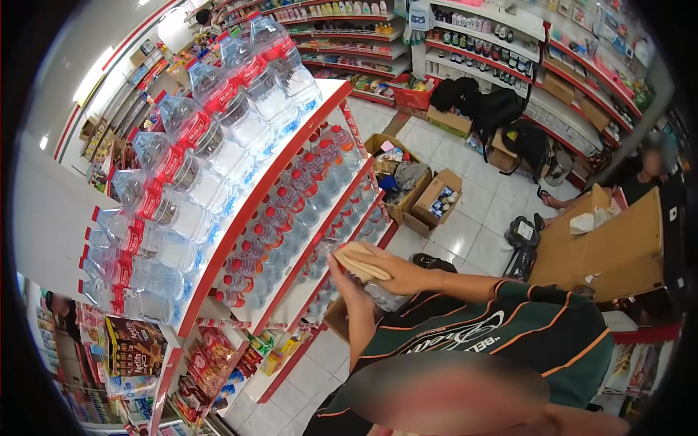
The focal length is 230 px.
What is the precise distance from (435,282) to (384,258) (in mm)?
110

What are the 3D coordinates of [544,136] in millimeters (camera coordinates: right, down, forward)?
(1489, -672, 1222)

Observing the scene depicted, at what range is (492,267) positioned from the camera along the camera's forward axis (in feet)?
4.463

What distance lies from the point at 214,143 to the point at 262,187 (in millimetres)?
175

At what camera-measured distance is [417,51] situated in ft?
5.095

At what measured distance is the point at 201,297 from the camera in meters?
0.466

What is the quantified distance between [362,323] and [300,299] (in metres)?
0.771

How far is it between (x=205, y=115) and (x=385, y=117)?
2.020 meters

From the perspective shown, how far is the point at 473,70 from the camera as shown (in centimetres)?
141.0

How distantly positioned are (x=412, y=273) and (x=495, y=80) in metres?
1.816

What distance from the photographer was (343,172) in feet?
2.849

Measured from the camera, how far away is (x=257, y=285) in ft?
2.540

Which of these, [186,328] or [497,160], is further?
[497,160]

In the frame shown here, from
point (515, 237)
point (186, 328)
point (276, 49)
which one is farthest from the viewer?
point (515, 237)

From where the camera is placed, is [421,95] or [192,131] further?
[421,95]

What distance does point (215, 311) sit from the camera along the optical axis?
29.96 inches

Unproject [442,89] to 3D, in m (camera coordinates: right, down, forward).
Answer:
(0.705, -1.093, 1.535)

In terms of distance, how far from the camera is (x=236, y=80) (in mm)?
358

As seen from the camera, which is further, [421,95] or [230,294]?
[421,95]

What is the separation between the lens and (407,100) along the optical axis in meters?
1.852

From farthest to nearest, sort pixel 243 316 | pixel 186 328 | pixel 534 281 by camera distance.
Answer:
pixel 534 281, pixel 243 316, pixel 186 328

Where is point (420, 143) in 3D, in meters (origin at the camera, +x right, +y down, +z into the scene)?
(0.549, -0.683, 1.845)

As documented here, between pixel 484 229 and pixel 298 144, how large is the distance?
1464 mm
